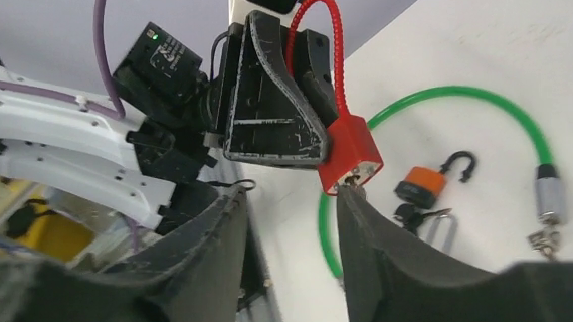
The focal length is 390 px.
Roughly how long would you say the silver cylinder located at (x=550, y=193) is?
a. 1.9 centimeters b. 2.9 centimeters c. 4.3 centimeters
c

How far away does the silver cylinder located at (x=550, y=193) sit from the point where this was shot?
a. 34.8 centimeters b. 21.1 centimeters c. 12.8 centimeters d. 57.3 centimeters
a

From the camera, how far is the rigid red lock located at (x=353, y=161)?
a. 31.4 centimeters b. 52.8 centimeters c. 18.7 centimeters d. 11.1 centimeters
c

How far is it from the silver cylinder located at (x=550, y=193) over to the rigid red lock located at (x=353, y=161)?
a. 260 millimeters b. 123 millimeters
a

